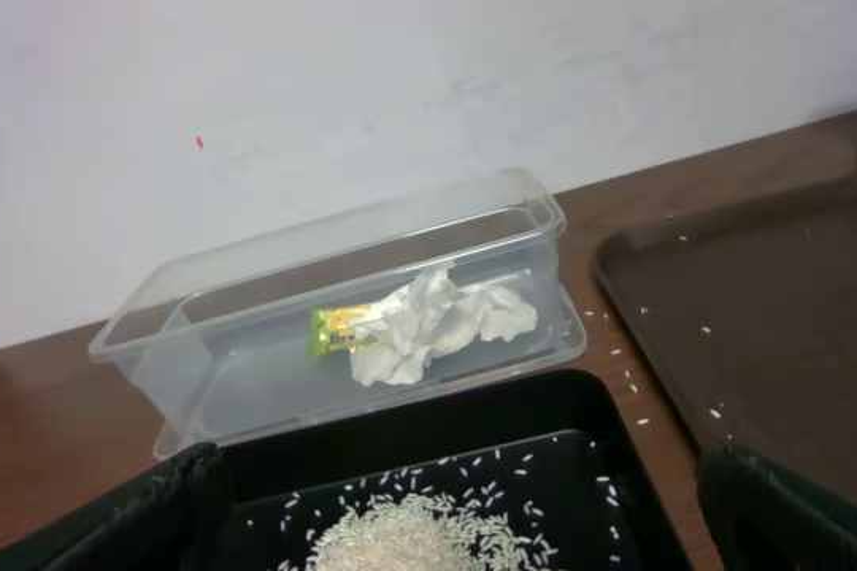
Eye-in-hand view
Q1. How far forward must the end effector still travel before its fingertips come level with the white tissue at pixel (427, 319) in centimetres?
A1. 23 cm

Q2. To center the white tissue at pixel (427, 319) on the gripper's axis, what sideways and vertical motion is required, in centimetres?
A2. left by 2 cm / down by 10 cm

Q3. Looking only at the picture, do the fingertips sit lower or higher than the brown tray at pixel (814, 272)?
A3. lower

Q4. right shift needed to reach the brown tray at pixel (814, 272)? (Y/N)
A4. Y

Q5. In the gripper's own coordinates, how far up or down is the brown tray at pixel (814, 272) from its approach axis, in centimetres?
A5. down by 8 cm

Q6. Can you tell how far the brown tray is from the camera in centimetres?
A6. 38 cm

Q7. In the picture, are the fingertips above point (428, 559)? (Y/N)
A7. Y

